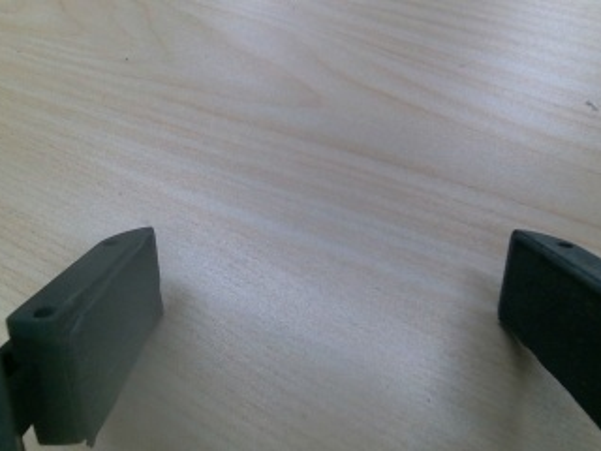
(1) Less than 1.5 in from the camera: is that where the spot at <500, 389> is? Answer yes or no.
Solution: No.
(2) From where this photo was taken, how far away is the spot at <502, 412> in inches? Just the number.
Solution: 3.6
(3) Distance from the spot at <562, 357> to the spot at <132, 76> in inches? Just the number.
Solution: 5.8
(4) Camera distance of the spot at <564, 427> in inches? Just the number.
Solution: 3.6
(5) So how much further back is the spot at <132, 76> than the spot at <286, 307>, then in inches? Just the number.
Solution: 1.5
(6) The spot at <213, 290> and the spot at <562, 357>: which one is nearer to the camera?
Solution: spot at <562, 357>
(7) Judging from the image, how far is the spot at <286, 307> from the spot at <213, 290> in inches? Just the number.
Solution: 0.8
